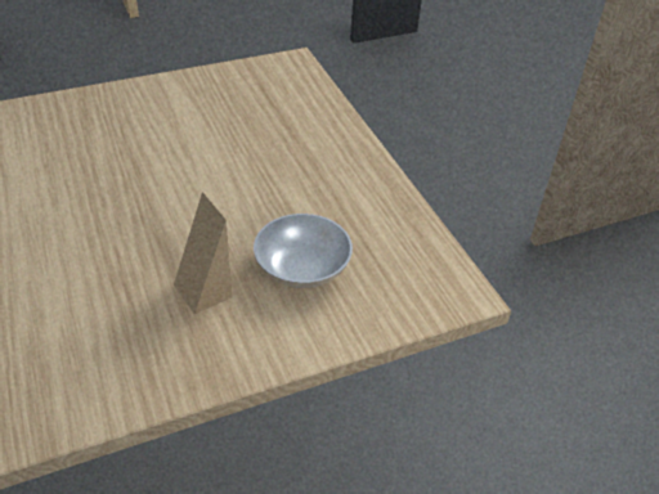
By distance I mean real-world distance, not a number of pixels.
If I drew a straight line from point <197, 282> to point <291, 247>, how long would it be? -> 0.164 m.
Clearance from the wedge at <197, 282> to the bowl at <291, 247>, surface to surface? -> 0.044 m.
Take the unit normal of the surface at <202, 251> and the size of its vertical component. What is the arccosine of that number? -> 68 degrees.
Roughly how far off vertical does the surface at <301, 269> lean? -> 90 degrees.
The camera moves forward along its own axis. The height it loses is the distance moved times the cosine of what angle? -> 46 degrees.
